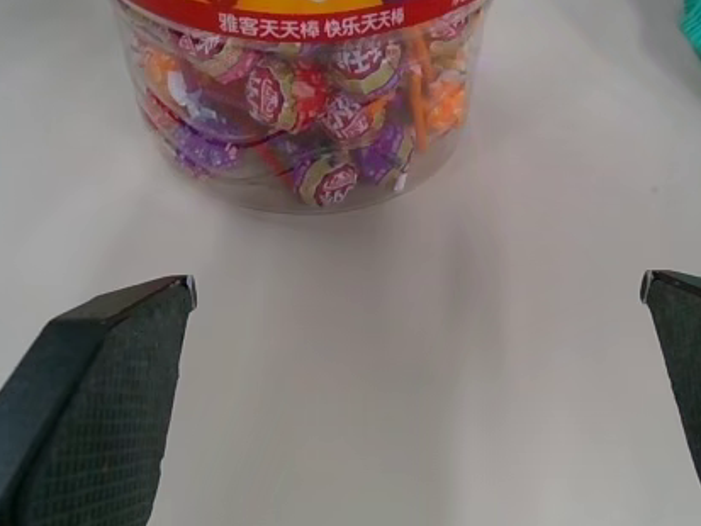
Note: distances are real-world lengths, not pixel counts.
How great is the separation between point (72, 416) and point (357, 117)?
0.162 meters

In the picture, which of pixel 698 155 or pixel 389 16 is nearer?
pixel 389 16

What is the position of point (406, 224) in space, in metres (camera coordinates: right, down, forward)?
(0.020, -0.014, 0.243)

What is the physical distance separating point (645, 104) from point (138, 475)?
277 millimetres

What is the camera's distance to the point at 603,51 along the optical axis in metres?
0.311

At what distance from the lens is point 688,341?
0.290 ft

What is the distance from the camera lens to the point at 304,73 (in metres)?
0.198

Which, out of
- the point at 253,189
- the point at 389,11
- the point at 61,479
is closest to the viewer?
the point at 61,479

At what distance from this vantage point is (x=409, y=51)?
20.0 centimetres

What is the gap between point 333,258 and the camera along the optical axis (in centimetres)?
23.3

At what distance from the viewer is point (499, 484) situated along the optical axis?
17.6 centimetres

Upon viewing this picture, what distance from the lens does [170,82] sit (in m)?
0.220

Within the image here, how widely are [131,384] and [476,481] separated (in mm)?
122

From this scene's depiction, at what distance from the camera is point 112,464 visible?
0.074 metres

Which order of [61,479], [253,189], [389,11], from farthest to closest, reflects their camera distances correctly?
[253,189]
[389,11]
[61,479]

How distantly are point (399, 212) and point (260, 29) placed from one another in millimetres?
88

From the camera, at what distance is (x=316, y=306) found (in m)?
0.219

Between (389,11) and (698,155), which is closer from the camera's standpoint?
(389,11)

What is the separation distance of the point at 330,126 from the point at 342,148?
0.010 metres

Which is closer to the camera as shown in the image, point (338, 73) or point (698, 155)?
point (338, 73)

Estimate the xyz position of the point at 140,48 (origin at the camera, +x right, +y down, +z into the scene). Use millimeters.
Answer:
(-68, -69, 219)

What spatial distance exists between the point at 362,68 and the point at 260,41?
31 mm

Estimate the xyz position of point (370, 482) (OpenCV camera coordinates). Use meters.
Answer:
(0.005, 0.058, 0.177)
